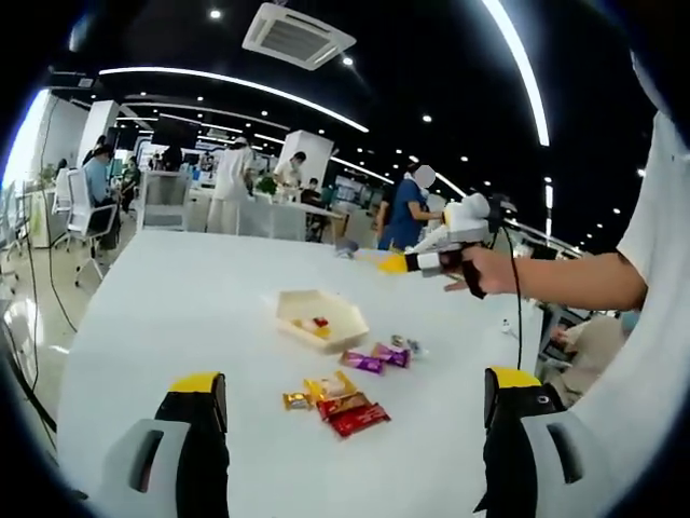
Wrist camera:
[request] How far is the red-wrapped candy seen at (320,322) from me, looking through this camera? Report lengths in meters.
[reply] 0.48 meters
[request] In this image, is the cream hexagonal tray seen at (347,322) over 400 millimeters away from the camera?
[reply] Yes
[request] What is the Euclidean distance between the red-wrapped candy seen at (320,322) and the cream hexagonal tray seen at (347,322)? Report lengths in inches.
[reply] 3 inches
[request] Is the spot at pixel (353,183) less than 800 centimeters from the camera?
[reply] Yes
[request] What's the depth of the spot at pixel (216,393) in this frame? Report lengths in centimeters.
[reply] 8 centimeters
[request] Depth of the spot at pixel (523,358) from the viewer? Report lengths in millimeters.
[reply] 556 millimeters
